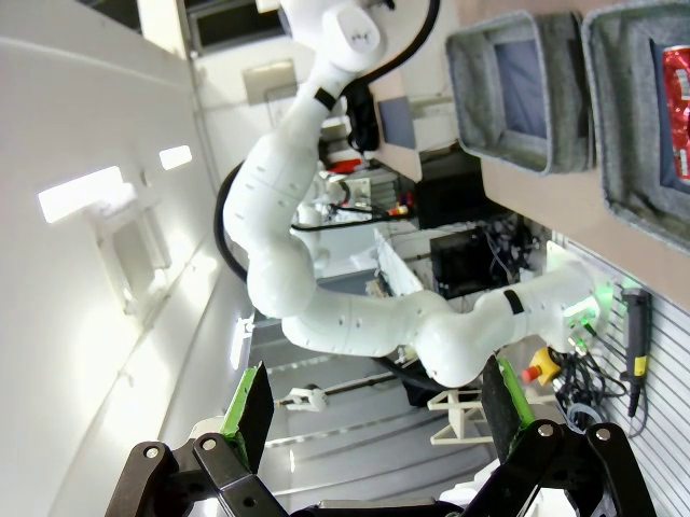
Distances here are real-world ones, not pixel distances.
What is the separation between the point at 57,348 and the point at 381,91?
204.7cm

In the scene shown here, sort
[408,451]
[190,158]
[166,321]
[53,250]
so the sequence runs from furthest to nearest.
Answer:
[190,158] > [408,451] > [166,321] > [53,250]

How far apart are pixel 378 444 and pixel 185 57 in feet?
18.959

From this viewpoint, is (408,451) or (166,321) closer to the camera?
(166,321)

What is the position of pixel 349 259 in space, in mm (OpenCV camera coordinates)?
(65, -75, 2641)

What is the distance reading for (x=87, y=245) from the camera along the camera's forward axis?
2029mm

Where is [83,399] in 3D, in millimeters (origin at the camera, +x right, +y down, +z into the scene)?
(-1285, 646, 1616)

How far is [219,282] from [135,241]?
6.441 feet

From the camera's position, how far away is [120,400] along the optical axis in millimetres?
1921

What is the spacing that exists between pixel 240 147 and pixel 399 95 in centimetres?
447.8

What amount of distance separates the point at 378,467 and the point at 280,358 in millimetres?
1882

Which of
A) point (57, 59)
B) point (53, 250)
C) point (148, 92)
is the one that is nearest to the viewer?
point (53, 250)

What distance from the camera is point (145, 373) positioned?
2.296 metres

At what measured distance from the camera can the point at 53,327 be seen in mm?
1548

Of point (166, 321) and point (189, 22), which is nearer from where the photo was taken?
point (166, 321)

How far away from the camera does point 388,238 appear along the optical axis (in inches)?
97.65

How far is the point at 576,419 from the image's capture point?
78.9 cm

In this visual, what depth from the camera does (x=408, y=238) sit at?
9.404 feet

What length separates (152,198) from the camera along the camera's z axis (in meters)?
3.214

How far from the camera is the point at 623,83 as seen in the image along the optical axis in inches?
12.29

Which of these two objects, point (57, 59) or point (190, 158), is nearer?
point (57, 59)

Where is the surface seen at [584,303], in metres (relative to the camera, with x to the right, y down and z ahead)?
(0.492, 0.066, 0.689)

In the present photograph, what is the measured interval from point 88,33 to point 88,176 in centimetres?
129.9
